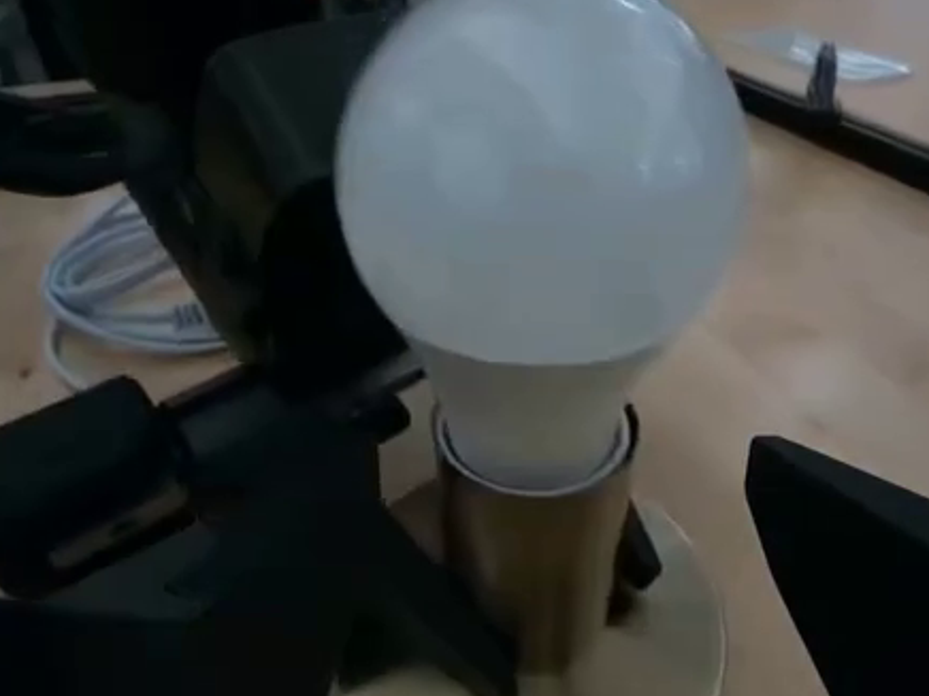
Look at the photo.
1. What's the lateral misalignment of the bulb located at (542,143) relative to the jaws? Give it in cm.
In the left-right direction, the bulb is displaced from the claw by 0.4 centimeters left.
2. Give the vertical distance between the gripper's pointing direction and the bulb in the hand-mounted camera view. Give it in cm.
The up/down move of the end effector in its own frame that lines it up with the bulb is 4.8 centimeters up.
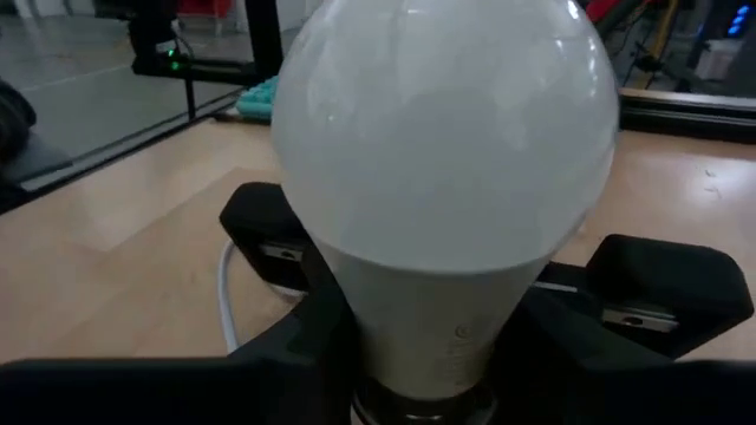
3. Give the vertical distance between the gripper's pointing direction and the frosted white lightbulb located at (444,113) in the hand-mounted camera view. Give it in cm.
The up/down move of the end effector in its own frame that lines it up with the frosted white lightbulb is 5.0 centimeters up.
